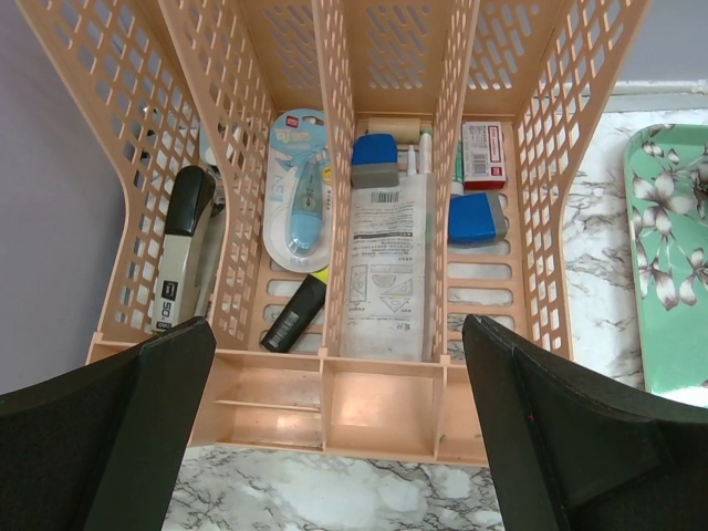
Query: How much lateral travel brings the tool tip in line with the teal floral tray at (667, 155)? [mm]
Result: Right by 308 millimetres
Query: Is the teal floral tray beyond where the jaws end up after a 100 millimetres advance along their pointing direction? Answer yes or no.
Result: Yes
